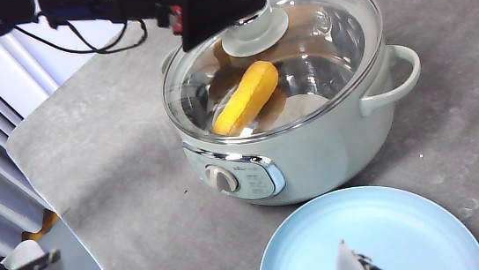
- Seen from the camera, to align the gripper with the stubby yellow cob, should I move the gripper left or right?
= right
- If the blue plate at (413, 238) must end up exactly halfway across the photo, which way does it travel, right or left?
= left
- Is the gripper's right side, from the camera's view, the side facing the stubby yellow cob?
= yes
